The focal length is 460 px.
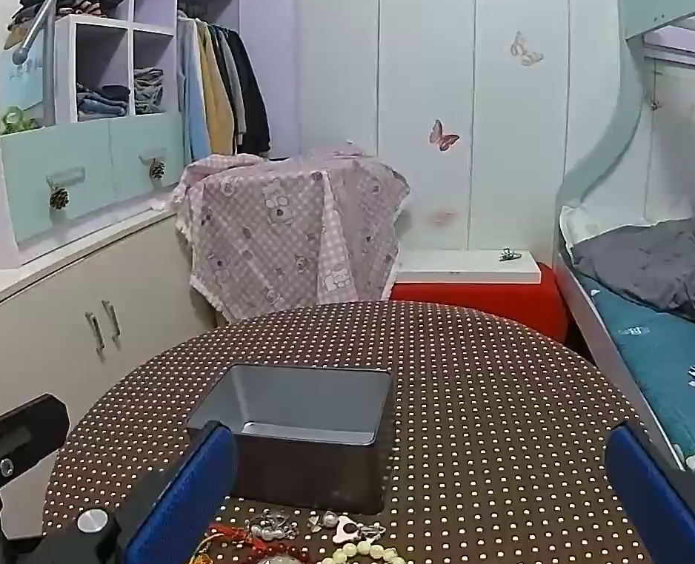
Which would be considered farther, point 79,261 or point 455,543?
point 79,261

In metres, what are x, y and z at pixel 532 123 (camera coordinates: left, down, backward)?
(-0.730, -0.657, -1.673)

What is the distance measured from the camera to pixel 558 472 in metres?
0.306

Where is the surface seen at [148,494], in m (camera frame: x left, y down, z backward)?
(0.041, 0.040, -0.077)

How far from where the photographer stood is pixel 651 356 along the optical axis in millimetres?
913

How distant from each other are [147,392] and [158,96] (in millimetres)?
1216

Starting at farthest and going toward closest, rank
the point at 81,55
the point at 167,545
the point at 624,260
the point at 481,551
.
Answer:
the point at 624,260 > the point at 81,55 > the point at 481,551 > the point at 167,545

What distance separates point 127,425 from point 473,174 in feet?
5.525

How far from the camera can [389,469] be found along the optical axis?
12.99 inches

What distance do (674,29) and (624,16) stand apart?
0.238 m

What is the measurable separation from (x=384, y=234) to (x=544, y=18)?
111.0cm

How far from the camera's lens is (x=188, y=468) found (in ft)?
0.286

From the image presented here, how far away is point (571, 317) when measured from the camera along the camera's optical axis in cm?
157.2

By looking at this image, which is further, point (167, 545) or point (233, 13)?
point (233, 13)

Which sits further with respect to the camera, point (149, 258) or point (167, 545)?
point (149, 258)

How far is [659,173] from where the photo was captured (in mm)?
1579

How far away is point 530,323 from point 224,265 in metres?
1.095

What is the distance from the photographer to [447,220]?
1.893m

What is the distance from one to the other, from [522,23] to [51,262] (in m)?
1.795

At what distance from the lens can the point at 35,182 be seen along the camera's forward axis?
85.1cm

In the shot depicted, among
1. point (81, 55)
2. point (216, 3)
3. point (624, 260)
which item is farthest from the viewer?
point (216, 3)

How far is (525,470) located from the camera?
315 millimetres

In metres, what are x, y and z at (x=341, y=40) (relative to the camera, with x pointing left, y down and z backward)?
(0.057, -1.004, -1.723)
